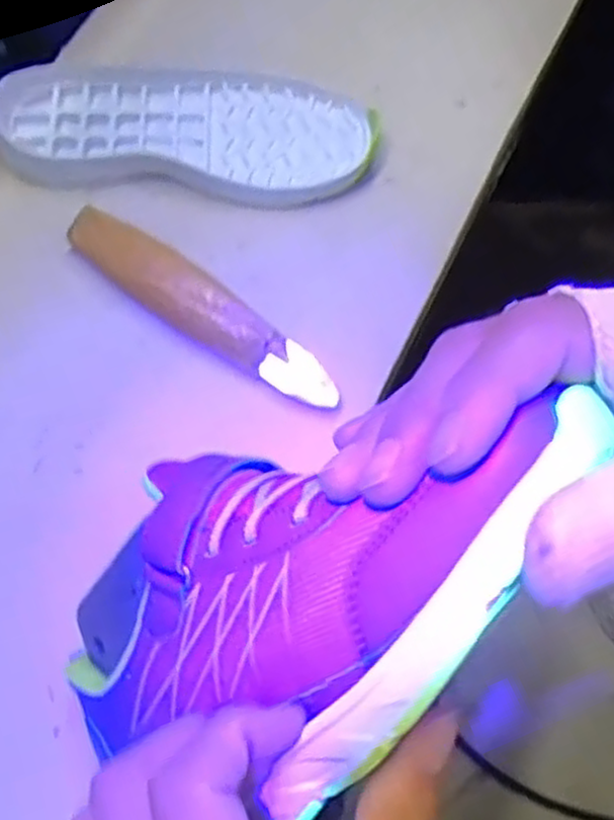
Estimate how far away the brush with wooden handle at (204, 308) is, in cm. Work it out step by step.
Endpoints: (74, 218), (338, 405)
True span ≈ 16.5 cm
Span in the image = √((338 - 74)² + (405 - 218)²) = 324 px
Focal length ≈ 750 px
Distance from the camera = focal length × true span / span in the image = 750 × 16.5 / 324 = 38.2 cm
